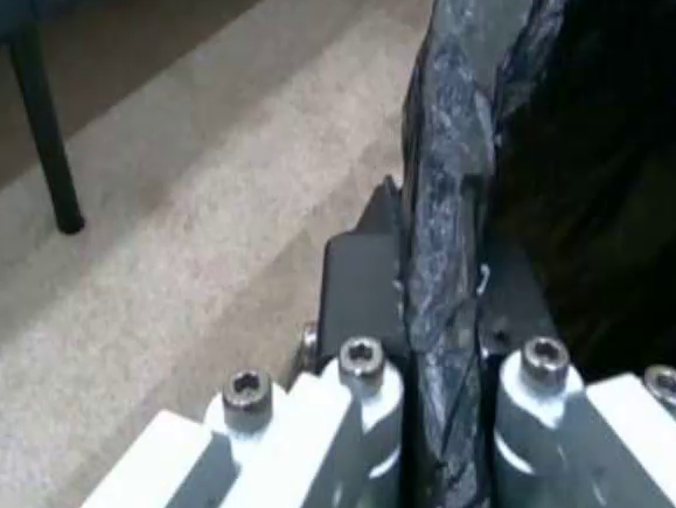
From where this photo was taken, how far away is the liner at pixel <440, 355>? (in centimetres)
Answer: Somewhere near 9.7 centimetres.
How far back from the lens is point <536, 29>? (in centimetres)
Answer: 11.9 centimetres.
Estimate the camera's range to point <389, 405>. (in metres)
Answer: Looks like 0.092 metres.
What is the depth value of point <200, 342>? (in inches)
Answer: Roughly 21.6 inches from the viewpoint.
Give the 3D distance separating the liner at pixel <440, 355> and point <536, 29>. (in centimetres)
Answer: Close to 5.9 centimetres.
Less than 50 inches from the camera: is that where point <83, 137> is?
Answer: Yes
